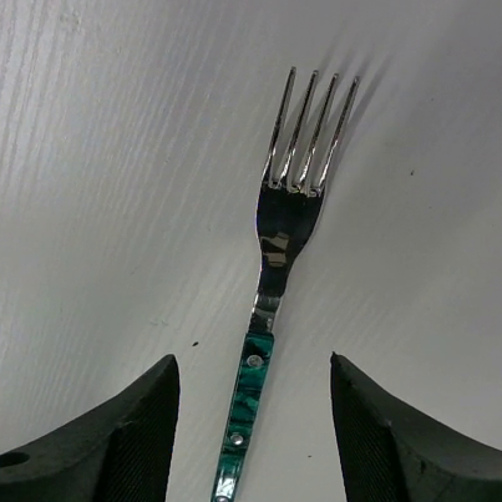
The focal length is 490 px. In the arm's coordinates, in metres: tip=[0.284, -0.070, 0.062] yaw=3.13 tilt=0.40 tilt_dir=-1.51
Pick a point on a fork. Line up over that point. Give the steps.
Fork: pixel (285, 234)
Going straight down, the gripper lands at: (256, 295)
Error right in the picture ≈ 0.012 m
Error up in the picture ≈ 0.024 m
Picture right, in the arm's axes = (cos(yaw), sin(yaw)) = (cos(3.13), sin(3.13)) = (-1.000, 0.012)
Picture up, in the arm's axes = (-sin(yaw), cos(yaw)) = (-0.012, -1.000)
Move = error right * picture right + error up * picture up = 0.012 * (-1.000, 0.012) + 0.024 * (-0.012, -1.000) = (-0.012, -0.024) m
Goal = tip + move = (0.284, -0.070) + (-0.012, -0.024) = (0.272, -0.094) m
Distance to move = sqrt((-0.012)^2 + (-0.024)^2) = 0.027 m
Already lined up (within 0.02 m)? 0.027 >= 0.02, so no
